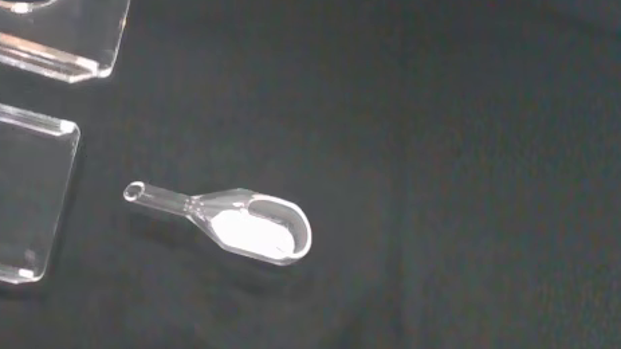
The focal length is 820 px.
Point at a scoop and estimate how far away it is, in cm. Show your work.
Location: (228, 219)
Opposite edges: (125, 190), (312, 240)
Size in pixels = sqrt((312 - 125)^2 + (240 - 190)^2) = 194 px
True size: about 10.8 cm
Depth = focal length * true size / size in pixels = 820 * 10.8 / 194 = 45.6 cm
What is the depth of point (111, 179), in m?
0.454
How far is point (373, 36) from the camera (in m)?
0.561
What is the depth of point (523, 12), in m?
0.615
